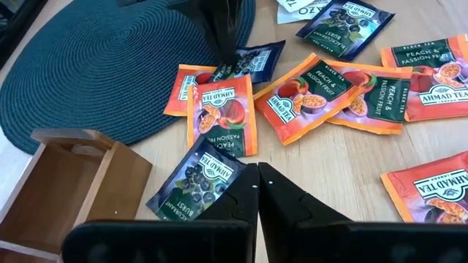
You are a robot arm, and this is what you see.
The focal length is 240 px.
Give me the in-plane correction for aiming the gripper at the packet at (437, 58). Roughly is fine.
Adjust 158mm to the right and 48mm up.
Horizontal alignment with the dark sachet at (208, 169) requires moving which way, left or right?
It's left for the dark sachet at (208, 169).
How far left/right must the TCP travel to sit in line with the wooden tray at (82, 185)? Roughly is fine.
154mm to the left.
Need the vertical delta between the gripper's pointing axis and the wooden tray in gripper coordinates. Roughly is fine.
That's 65mm down, gripper frame.
how much further forward from fingertips to the packet at (437, 58)
Roughly is fine.
Approximately 110mm.
What's the approach distance from the fingertips to the wooden tray? Roughly is fine.
About 92mm along the axis.
